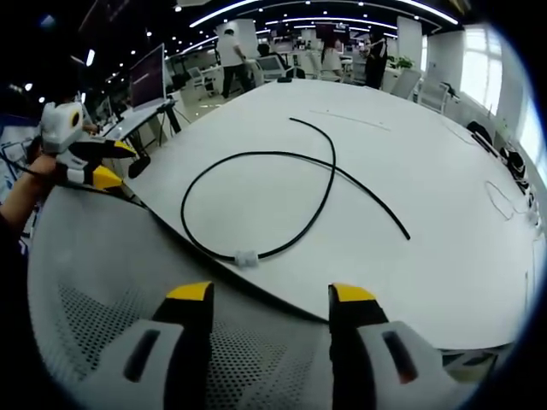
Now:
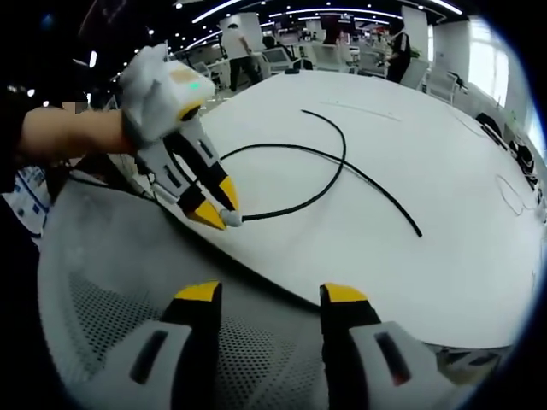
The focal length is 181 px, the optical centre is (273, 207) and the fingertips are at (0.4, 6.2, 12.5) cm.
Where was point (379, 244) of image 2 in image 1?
[369, 249]
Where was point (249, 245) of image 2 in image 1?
[241, 252]
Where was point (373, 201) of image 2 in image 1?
[364, 206]
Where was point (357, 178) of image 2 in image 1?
[349, 184]
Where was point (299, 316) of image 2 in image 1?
[290, 323]
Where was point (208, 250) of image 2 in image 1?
[198, 257]
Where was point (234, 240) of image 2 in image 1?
[225, 247]
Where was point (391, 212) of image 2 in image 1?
[382, 217]
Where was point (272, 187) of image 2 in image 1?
[264, 195]
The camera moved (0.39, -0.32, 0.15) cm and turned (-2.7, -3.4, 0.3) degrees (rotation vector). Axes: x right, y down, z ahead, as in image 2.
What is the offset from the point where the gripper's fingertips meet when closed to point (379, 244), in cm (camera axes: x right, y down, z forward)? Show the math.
In image 1: (369, 249)
Lens distortion: too large to triangulate
Depth ≈ 22.7 cm
Right of the camera ≈ 15.5 cm
Down from the camera ≈ 5.5 cm
Offset = (right, down, depth) − fingertips = (15.5, 5.5, 22.7) − (0.4, 6.2, 12.5) = (15.1, -0.7, 10.2) cm
Between the fingers? no
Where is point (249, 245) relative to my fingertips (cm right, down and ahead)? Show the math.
In image 1: (241, 252)
Lens distortion: small
Corrected for the turn = (241, 252) rotated by (2.7, 3.4, -0.3) degrees = (252, 243)
Disparity in x = 252 − 249 = 3 px, too small to triangulate
Depth ≈ 26.8 cm
Right of the camera ≈ -3.5 cm
Down from the camera ≈ 5.8 cm
Offset = (right, down, depth) − fingertips = (-3.5, 5.8, 26.8) − (0.4, 6.2, 12.5) = (-3.9, -0.4, 14.3) cm
Between the fingers? no
